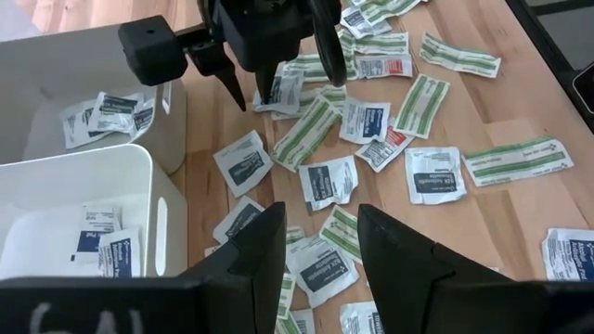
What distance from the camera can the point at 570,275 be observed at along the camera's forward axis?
0.787 feet

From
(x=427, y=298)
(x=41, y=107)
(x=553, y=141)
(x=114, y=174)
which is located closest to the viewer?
(x=427, y=298)

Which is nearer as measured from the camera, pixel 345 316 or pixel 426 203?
pixel 345 316

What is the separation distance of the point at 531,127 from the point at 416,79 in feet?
0.399

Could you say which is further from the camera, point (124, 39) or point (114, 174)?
point (114, 174)

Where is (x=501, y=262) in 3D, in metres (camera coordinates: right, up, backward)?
(0.169, -0.077, -0.248)

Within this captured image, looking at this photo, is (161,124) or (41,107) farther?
(41,107)

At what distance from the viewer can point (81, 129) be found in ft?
1.083

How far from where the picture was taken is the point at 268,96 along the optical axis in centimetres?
32.9

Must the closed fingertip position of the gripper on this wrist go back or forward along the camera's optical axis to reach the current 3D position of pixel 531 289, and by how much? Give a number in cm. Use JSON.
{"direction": "back", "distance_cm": 7.1}

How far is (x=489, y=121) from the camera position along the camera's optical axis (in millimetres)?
302

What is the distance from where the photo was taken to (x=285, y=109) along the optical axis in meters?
0.326

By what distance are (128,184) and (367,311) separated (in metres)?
0.238

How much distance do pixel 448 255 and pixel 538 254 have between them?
0.820 ft

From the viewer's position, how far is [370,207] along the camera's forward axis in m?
0.103

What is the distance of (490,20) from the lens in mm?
355

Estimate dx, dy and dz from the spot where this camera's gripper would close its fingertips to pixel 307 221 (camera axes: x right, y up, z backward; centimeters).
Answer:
(-0.2, -2.8, -16.6)

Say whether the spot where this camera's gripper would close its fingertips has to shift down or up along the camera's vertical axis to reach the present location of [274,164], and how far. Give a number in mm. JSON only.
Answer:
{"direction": "up", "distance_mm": 24}

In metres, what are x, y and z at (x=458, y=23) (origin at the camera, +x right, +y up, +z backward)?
(0.192, 0.176, -0.357)

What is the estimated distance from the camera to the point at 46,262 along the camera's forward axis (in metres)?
0.274

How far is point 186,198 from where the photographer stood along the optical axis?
11.61 inches

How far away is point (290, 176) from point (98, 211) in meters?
0.185

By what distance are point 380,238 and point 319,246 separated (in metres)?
0.183

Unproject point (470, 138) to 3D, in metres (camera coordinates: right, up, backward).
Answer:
(0.169, 0.031, -0.296)

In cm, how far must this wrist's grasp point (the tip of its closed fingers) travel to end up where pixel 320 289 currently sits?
16.2

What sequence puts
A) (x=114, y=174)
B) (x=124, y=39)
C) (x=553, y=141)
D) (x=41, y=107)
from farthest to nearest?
(x=41, y=107) → (x=553, y=141) → (x=114, y=174) → (x=124, y=39)

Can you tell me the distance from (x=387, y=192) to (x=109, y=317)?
267mm
